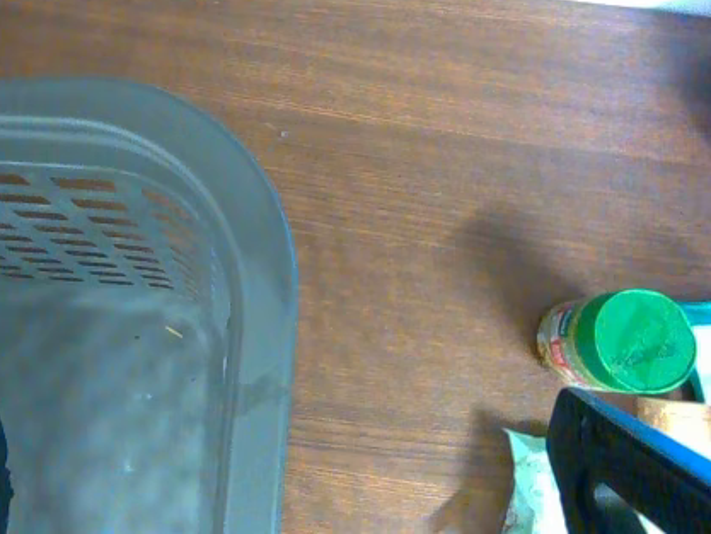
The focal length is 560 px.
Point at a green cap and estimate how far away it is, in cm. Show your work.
Location: (636, 336)
Endpoints: (635, 290), (635, 391)
Size in the image = 391 - 290 = 101 px
Physical size ~ 6.4 cm
Depth = focal length * physical size / size in the image = 560 * 6.4 / 101 = 35.5 cm
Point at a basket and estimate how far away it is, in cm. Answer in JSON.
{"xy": [14, 243], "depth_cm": 31.0}
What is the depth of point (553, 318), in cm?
41.3
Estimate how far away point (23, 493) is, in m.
0.38
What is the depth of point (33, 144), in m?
0.18
